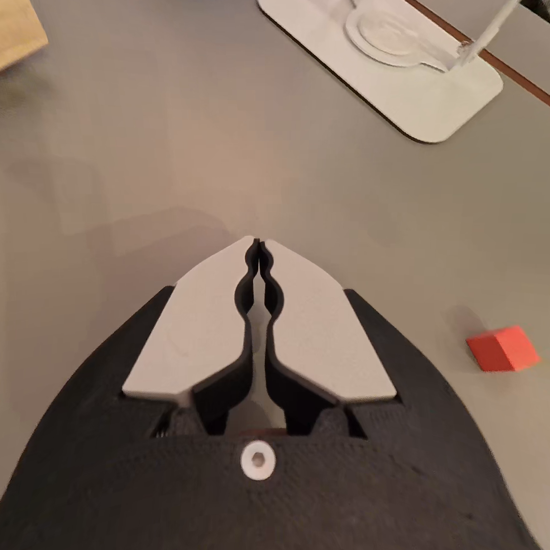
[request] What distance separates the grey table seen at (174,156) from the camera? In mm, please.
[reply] The depth of the grey table seen at (174,156) is 184 millimeters.
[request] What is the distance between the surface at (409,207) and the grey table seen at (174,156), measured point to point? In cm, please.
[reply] A string stretched from the surface at (409,207) to the grey table seen at (174,156) would measure 17.1 centimeters.
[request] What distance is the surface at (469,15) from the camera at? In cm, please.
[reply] The camera is separated from the surface at (469,15) by 34.2 centimeters.
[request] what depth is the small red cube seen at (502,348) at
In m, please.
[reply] The small red cube seen at (502,348) lies at roughly 0.169 meters from the camera.
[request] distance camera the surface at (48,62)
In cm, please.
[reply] The camera is separated from the surface at (48,62) by 18.4 centimeters.
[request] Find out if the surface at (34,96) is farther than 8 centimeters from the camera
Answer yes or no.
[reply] yes
